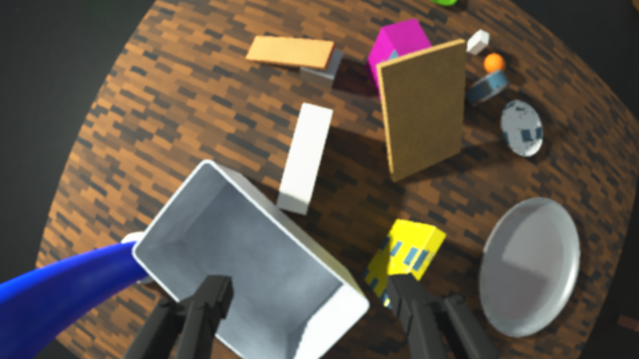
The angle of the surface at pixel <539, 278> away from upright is 90 deg.
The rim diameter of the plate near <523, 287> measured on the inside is 27.2 cm.
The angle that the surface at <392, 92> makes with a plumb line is 43 deg.
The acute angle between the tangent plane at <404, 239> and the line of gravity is 0 deg.
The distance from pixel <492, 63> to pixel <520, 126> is 13.8 cm.
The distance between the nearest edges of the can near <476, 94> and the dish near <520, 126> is 3.1 cm.
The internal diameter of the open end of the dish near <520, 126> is 10.7 cm.
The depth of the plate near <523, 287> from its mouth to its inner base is 2.6 cm.
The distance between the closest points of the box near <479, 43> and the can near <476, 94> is 5.4 cm.
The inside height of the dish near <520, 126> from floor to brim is 1.9 cm.
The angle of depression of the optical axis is 85 deg.
